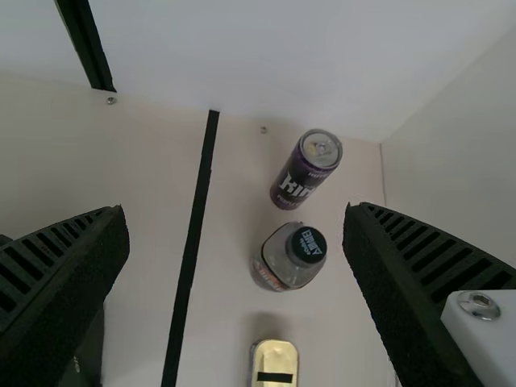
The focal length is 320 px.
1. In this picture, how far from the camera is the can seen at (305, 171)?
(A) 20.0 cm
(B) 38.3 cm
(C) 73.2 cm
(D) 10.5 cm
B
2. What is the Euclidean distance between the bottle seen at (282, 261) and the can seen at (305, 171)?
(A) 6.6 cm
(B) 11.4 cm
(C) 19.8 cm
B
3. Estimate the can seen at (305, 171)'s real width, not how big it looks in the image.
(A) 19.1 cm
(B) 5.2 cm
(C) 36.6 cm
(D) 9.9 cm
B
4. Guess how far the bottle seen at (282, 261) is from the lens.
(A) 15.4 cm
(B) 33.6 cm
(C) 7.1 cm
B
